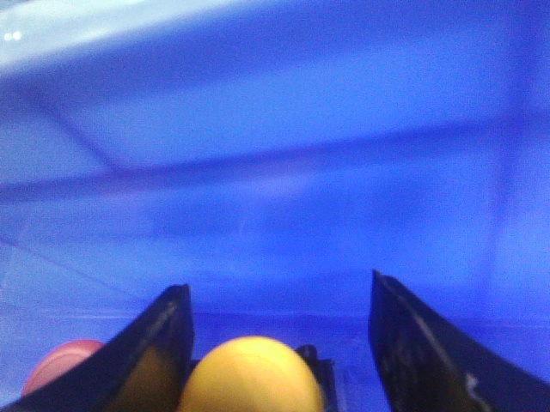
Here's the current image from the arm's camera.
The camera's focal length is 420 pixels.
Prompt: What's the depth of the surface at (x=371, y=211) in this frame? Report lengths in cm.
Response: 11.0 centimeters

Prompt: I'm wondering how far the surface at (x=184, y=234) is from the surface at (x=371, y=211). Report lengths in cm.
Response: 6.1 centimeters

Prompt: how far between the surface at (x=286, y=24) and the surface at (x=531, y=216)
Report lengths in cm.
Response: 8.0 centimeters

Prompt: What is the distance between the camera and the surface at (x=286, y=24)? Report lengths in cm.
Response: 6.4 centimeters

